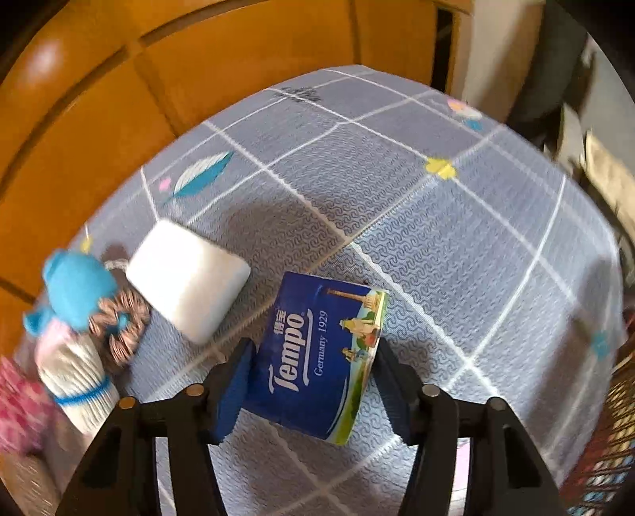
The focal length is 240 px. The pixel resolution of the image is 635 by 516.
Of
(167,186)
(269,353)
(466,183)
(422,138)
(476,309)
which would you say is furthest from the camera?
(167,186)

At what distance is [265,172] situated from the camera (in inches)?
7.46

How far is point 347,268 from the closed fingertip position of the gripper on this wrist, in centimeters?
4.9

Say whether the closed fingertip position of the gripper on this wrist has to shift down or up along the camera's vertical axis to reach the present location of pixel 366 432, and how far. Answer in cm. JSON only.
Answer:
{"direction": "down", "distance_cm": 4.3}

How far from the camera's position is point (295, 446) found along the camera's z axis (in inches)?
4.16

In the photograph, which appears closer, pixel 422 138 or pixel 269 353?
pixel 269 353

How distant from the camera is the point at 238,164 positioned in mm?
201

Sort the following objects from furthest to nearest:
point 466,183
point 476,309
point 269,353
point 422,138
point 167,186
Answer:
point 167,186, point 422,138, point 466,183, point 476,309, point 269,353

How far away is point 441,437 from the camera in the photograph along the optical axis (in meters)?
0.050

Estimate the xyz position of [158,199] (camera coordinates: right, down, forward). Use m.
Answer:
(-0.153, -0.077, 0.201)

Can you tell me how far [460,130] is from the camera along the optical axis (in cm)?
18.9

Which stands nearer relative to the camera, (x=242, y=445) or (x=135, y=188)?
(x=242, y=445)

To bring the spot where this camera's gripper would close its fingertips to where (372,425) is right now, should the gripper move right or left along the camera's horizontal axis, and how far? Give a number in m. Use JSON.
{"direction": "right", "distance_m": 0.029}

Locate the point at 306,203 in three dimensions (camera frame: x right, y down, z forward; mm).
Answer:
(-4, -53, 169)

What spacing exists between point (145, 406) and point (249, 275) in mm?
102

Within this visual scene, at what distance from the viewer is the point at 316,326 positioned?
0.101 m

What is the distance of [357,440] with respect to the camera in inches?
4.05

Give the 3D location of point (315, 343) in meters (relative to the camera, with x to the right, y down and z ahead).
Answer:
(0.001, 0.027, 0.098)

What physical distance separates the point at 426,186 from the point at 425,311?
0.318 ft

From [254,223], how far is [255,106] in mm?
198

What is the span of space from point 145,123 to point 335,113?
25.0 cm

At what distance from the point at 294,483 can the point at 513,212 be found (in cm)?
24.1

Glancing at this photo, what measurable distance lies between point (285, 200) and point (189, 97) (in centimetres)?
25.2

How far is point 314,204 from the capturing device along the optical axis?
0.550 ft

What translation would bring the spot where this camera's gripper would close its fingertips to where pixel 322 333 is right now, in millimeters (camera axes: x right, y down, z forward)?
(3, -13, -30)

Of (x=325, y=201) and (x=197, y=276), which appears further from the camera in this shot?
(x=325, y=201)

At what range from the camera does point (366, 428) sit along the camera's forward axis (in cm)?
10.5
